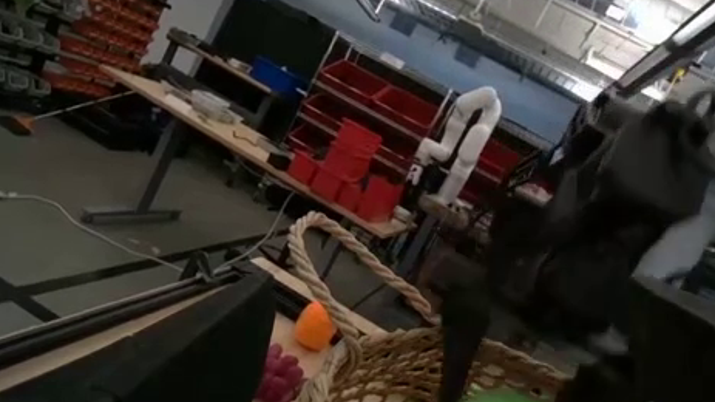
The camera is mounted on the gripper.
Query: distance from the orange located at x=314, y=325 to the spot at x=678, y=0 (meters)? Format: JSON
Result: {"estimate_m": 3.69}
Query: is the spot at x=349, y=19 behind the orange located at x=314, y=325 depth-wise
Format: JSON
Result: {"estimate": true}
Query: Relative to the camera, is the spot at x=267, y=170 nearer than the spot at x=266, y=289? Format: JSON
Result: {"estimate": false}
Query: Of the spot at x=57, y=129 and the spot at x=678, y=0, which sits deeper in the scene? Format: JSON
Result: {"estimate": "spot at x=57, y=129"}
